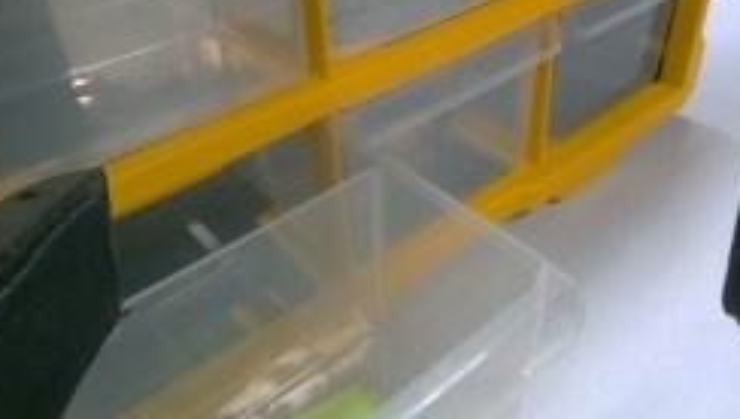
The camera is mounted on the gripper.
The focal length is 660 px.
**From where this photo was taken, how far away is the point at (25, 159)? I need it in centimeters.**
approx. 17.0 centimeters

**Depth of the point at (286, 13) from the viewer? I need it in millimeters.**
approx. 199 millimeters

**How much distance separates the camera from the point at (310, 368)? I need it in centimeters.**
approx. 24.6 centimeters

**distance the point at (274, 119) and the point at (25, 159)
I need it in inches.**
approx. 2.8 inches

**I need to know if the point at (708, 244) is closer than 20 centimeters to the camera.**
no

